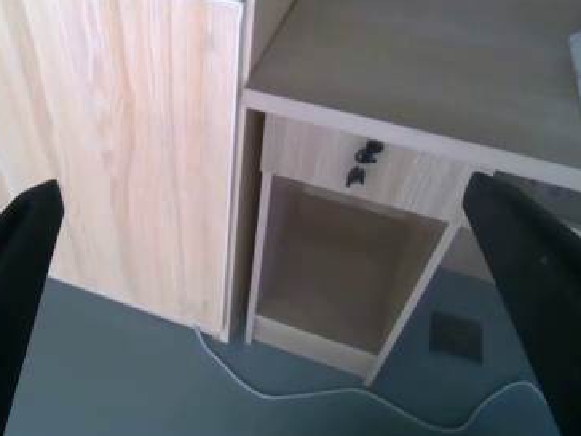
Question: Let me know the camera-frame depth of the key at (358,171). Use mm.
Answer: about 641 mm

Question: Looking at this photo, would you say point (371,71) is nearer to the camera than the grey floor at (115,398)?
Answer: yes

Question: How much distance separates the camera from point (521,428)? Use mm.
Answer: about 1039 mm

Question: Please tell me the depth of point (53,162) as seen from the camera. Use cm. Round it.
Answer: about 76 cm

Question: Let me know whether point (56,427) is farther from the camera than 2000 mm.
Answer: no

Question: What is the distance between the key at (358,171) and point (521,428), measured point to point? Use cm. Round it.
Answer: about 69 cm

